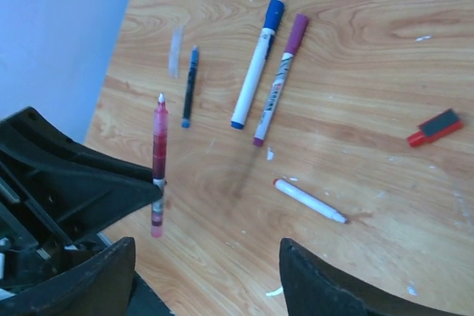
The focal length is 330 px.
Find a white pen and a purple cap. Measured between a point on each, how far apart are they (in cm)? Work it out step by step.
White pen: pixel (289, 190), depth ≈ 31.5 cm
Purple cap: pixel (300, 21), depth ≈ 33.3 cm
Difference in the image plane ≈ 17.3 cm
Depth difference = 33.3 - 31.5 = 1.8 cm
Straight-line distance = √(difference in the image plane² + depth difference²) = √(17.3² + 1.8²) = 17.4 cm
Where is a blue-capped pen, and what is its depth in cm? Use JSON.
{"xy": [186, 122], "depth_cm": 44.9}
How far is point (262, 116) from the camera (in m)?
0.349
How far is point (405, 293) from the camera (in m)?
0.240
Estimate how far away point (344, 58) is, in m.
0.303
